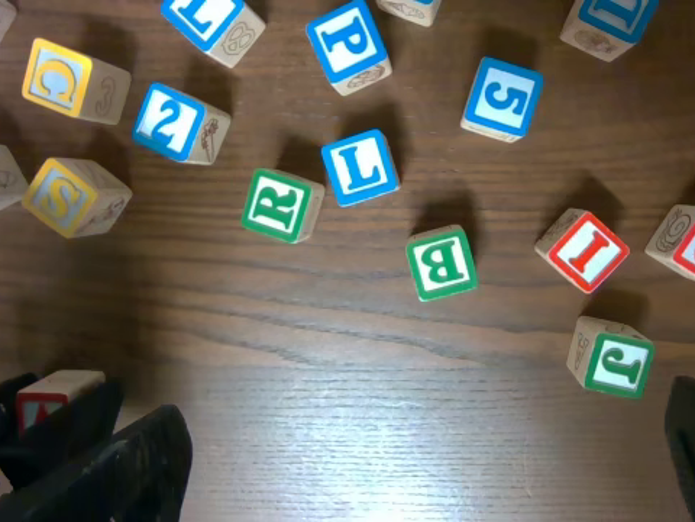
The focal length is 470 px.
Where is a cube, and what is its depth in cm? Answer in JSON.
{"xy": [73, 84], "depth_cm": 22.3}
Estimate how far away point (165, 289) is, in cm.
26.8
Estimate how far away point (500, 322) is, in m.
0.26
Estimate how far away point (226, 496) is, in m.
0.29
